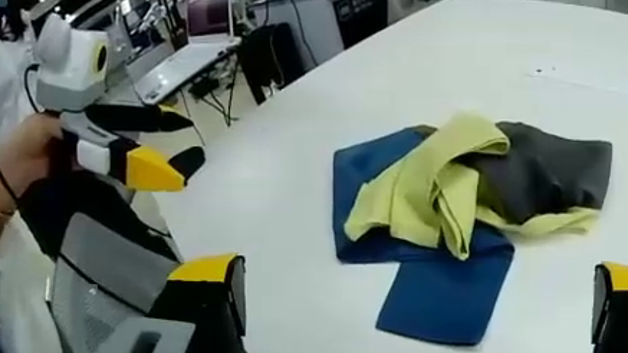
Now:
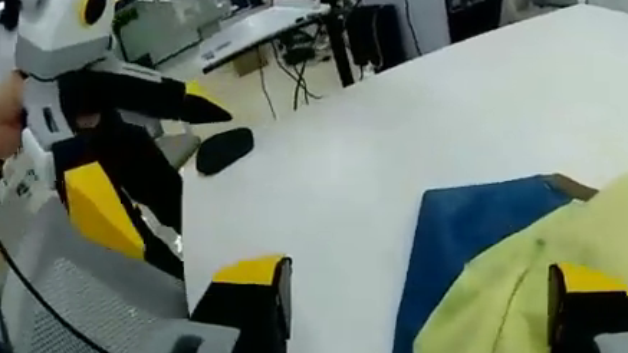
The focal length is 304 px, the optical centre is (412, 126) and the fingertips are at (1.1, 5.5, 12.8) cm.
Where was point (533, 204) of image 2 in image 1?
[405, 144]
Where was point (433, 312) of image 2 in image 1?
[351, 210]
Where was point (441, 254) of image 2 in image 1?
[352, 182]
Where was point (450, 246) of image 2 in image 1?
[356, 177]
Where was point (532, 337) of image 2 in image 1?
[412, 209]
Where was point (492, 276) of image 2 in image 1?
[380, 181]
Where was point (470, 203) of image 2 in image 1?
[365, 152]
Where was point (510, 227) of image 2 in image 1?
[391, 160]
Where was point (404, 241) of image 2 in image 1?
[328, 180]
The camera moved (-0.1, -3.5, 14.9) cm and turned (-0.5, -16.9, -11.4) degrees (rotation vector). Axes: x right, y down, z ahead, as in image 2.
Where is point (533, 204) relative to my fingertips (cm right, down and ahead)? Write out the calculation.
Same point in image 1: (405, 144)
Lens distortion: too large to triangulate
Depth ≈ 23.3 cm
Right of the camera ≈ 10.1 cm
Down from the camera ≈ 6.5 cm
Offset = (right, down, depth) − fingertips = (10.1, 6.5, 23.3) − (1.1, 5.5, 12.8) = (9.0, 1.0, 10.5) cm
Is that point where the fingertips would close? no
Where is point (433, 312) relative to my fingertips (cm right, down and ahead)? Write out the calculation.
Same point in image 1: (351, 210)
Lens distortion: too large to triangulate
Depth ≈ 16.2 cm
Right of the camera ≈ 1.2 cm
Down from the camera ≈ 11.5 cm
Offset = (right, down, depth) − fingertips = (1.2, 11.5, 16.2) − (1.1, 5.5, 12.8) = (0.1, 6.0, 3.4) cm
Is that point where the fingertips would close? no
